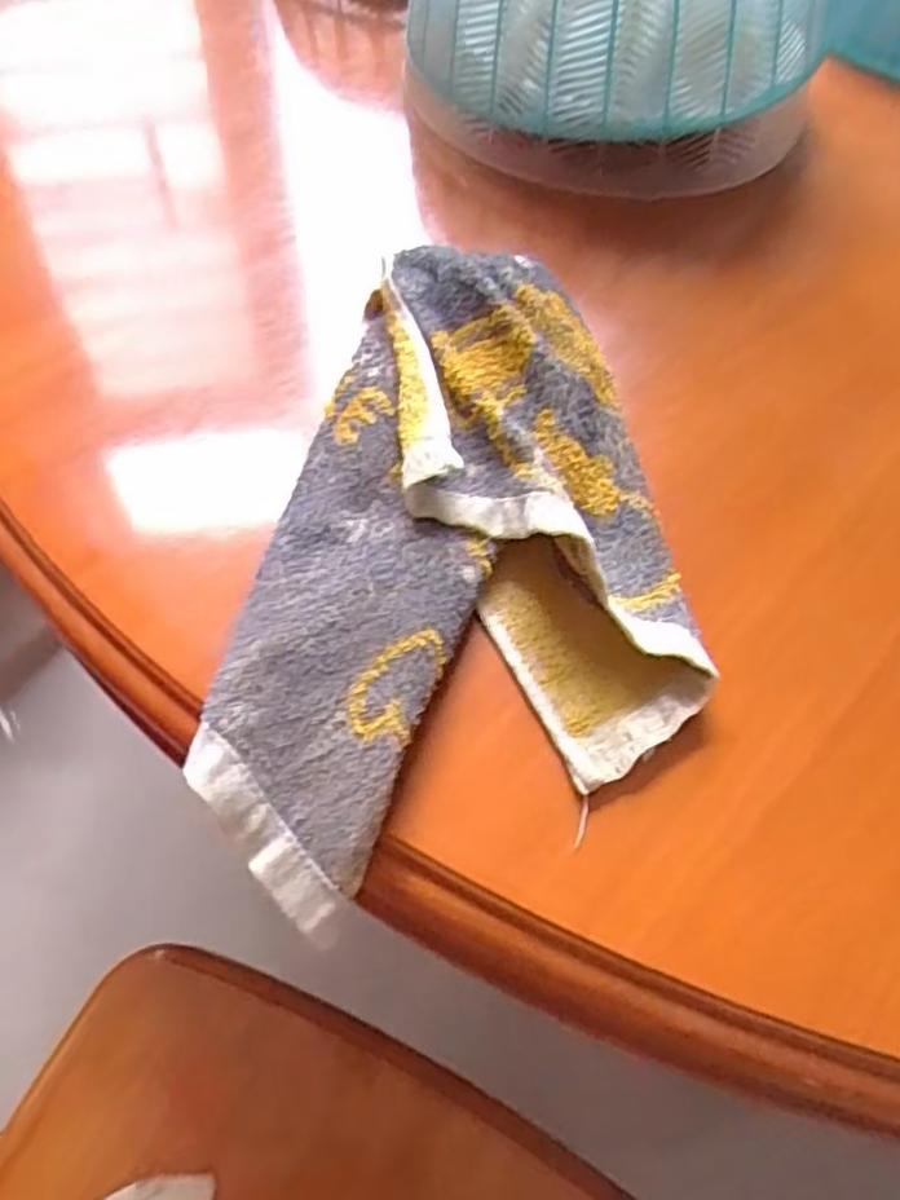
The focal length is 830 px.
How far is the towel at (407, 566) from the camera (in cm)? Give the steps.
Edges: (186, 778), (654, 508)
Actual span ≈ 19.8 cm
Span in the image = √((654 − 186)² + (778 − 508)²) = 540 px
Depth = focal length × actual span ÷ span in the image = 830 × 19.8 ÷ 540 = 30.4 cm
